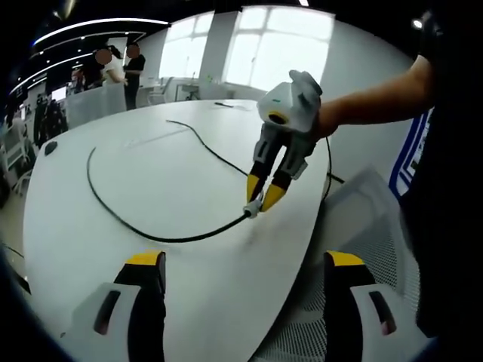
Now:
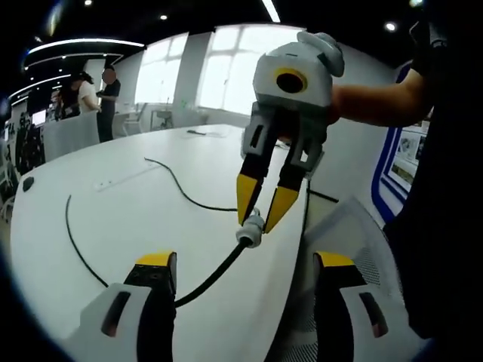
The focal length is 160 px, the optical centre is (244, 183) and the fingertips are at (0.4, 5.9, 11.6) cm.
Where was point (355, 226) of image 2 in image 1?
[375, 196]
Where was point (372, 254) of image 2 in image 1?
[390, 226]
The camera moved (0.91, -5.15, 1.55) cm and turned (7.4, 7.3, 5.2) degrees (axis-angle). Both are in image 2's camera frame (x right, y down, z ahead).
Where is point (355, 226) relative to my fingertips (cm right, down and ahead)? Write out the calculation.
Same point in image 1: (375, 196)
Lens distortion: too large to triangulate
Depth ≈ 26.2 cm
Right of the camera ≈ 22.8 cm
Down from the camera ≈ 8.9 cm
From the fingertips = (right, down, depth) - fingertips = (22.8, 8.9, 26.2) - (0.4, 5.9, 11.6) = (22.4, 3.0, 14.6) cm
Is that point where the fingertips would close? no
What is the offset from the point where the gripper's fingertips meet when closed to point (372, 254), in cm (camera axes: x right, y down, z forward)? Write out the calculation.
Same point in image 1: (390, 226)
Lens distortion: too large to triangulate
Depth ≈ 18.5 cm
Right of the camera ≈ 21.6 cm
Down from the camera ≈ 12.1 cm
From the fingertips = (right, down, depth) - fingertips = (21.6, 12.1, 18.5) - (0.4, 5.9, 11.6) = (21.2, 6.2, 6.9) cm
Is that point where the fingertips would close? no
